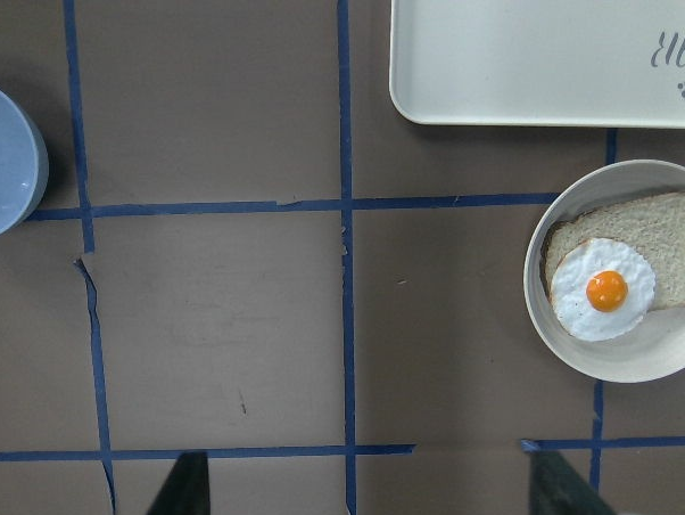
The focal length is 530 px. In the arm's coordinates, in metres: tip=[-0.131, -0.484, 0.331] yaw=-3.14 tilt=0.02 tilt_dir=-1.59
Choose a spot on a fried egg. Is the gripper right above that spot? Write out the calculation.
Fried egg: pixel (602, 284)
Spot straight below the gripper: (340, 303)
Gap right in the image ~ 0.228 m
Gap up in the image ~ 0.018 m
Image right, in the arm's axes = (cos(yaw), sin(yaw)) = (cos(-3.14), sin(-3.14)) = (-1.000, -0.002)
Image up, in the arm's axes = (-sin(yaw), cos(yaw)) = (0.002, -1.000)
Move = gap right * image right + gap up * image up = 0.228 * (-1.000, -0.002) + 0.018 * (0.002, -1.000) = (-0.228, -0.018) m
New position = tip + move = (-0.131, -0.484) + (-0.228, -0.018) = (-0.359, -0.502) m
Distance to move = sqrt((-0.228)**2 + (-0.018)**2) = 0.229 m
Lined up (within 0.02 m)? 0.229 >= 0.02, so no
